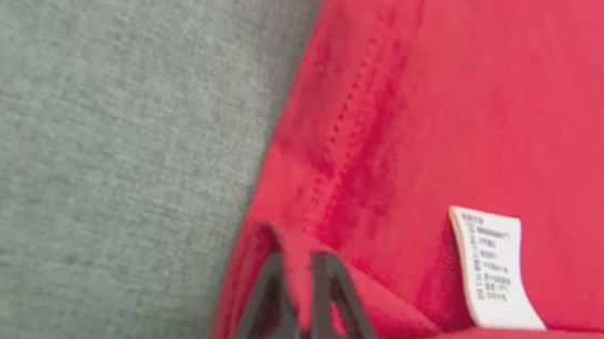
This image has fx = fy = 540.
I want the one farther from the camera, the spot at x=566, y=11 or the spot at x=167, y=208. -> spot at x=566, y=11
Which one is closer up, the spot at x=409, y=295 or the spot at x=477, y=89? -> spot at x=409, y=295
closer one? the spot at x=61, y=185 / the spot at x=328, y=152 -> spot at x=61, y=185
how far away is the spot at x=213, y=120 from the camera in this shot
Report lengths in inches. Just the number. -> 4
Straight-line distance, the spot at x=61, y=185 to the spot at x=409, y=295 in inches? Just the number. -> 3
What's the as-the-crow-flies distance from the spot at x=328, y=152 to the spot at x=213, y=120 in inches? Just the number. -> 1
